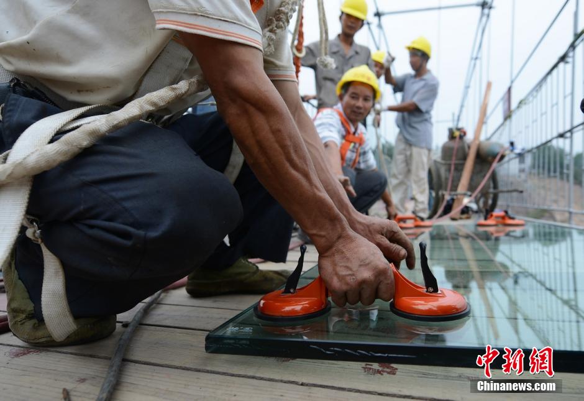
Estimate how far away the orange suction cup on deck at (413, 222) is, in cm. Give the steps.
Opposite edges: (396, 222), (432, 221)
Physical size ≈ 29.2 cm
Size in the image = sqrt((432 - 396)^2 + (222 - 221)^2) = 36 px
Focal length ≈ 430 px
Distance from the camera = focal length * physical size / size in the image = 430 * 29.2 / 36 = 348.8 cm
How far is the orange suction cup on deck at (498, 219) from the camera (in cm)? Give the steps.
Opposite edges: (477, 222), (525, 222)
Physical size ≈ 39.0 cm
Size in the image = 525 - 477 = 48 px
Distance from the camera = focal length * physical size / size in the image = 430 * 39.0 / 48 = 349.4 cm
